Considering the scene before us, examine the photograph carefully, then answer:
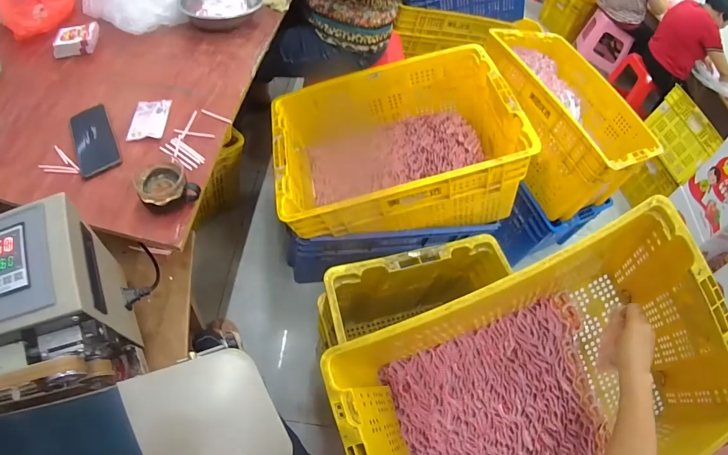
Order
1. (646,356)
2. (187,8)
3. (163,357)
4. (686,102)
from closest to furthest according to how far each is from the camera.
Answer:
(646,356), (163,357), (187,8), (686,102)

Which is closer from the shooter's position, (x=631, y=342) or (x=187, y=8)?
(x=631, y=342)

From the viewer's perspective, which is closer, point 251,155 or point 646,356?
point 646,356

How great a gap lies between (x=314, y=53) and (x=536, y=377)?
94.2 cm

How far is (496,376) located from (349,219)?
46.5 centimetres

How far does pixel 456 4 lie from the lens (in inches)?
57.53

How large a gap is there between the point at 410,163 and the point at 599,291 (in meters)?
0.62

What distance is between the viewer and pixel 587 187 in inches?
38.21

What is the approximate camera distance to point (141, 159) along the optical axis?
577mm

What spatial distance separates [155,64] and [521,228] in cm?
114.4

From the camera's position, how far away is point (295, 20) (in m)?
1.11

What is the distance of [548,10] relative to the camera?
8.869 feet

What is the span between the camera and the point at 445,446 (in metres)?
0.65

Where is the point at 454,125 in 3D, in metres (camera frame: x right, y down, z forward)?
(0.270, -0.300, 1.131)

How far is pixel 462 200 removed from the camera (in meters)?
0.92

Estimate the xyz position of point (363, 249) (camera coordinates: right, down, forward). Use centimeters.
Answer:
(-0.1, 5.9, 105.2)

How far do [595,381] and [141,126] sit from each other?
997 millimetres

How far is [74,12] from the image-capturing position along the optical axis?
29.87 inches

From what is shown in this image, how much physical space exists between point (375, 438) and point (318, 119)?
0.87 m

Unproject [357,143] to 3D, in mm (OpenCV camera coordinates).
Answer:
(-19, -254, 1175)

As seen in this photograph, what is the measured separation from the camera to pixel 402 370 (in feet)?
2.39

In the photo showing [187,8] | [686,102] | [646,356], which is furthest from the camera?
[686,102]
